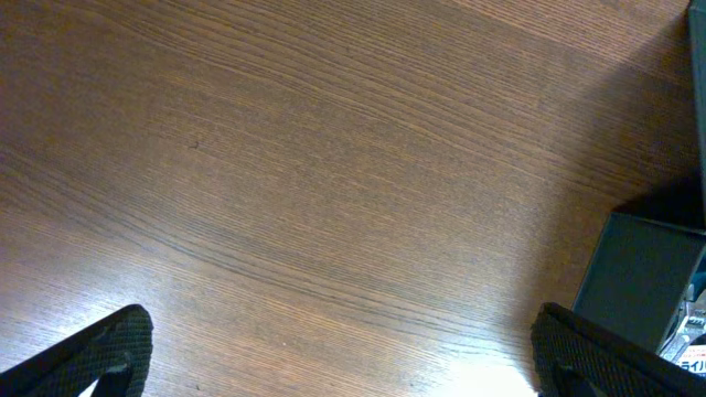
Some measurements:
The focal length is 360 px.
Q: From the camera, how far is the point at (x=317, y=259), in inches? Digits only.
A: 12.2
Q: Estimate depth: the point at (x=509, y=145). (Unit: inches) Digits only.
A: 11.5
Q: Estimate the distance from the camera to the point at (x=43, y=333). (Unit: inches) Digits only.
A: 12.7
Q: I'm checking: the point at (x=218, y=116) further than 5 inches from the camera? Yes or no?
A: Yes.
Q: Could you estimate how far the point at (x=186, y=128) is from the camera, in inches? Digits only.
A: 11.6
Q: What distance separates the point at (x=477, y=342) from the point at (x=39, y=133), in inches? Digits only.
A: 16.4
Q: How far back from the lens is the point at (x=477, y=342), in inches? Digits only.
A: 12.5
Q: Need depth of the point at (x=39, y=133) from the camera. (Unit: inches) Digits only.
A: 11.7
